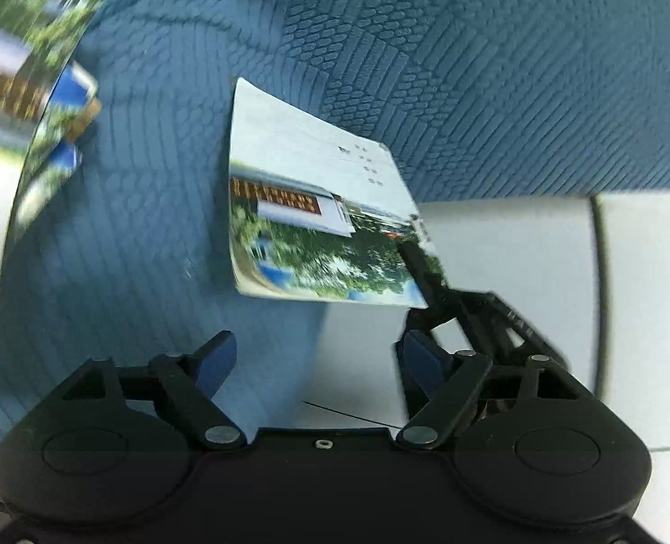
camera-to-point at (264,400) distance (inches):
11.7
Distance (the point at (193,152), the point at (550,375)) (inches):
9.1
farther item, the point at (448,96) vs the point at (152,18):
point at (448,96)
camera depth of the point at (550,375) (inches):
3.4
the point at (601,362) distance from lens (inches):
13.1
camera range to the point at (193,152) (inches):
8.2
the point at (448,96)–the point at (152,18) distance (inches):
10.6
